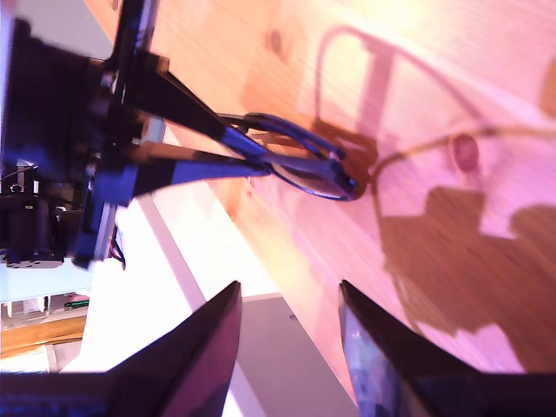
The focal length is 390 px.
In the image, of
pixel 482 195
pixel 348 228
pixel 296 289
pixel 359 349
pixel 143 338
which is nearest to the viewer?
pixel 359 349

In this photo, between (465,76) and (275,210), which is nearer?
(465,76)

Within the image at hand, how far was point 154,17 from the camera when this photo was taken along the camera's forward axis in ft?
0.679

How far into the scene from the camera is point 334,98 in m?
0.230

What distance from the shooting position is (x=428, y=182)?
18.5cm

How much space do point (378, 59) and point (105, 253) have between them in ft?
0.628

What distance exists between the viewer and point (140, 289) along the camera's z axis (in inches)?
19.69

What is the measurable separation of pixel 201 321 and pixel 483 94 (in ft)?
0.471

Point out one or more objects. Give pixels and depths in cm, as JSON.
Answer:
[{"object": "sunglasses", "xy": [299, 162], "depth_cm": 21.3}]

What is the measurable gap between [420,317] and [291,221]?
0.106 meters

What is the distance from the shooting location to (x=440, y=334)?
0.605ft

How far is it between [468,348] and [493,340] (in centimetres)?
1.3

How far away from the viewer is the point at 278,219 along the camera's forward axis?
0.278 m

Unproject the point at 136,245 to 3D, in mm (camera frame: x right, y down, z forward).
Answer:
(-187, 44, 502)

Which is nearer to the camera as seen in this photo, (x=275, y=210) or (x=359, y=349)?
(x=359, y=349)

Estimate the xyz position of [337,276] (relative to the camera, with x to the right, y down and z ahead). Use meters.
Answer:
(0.032, 0.039, 0.235)

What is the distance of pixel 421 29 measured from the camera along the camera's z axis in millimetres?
185

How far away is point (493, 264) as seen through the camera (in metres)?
0.164
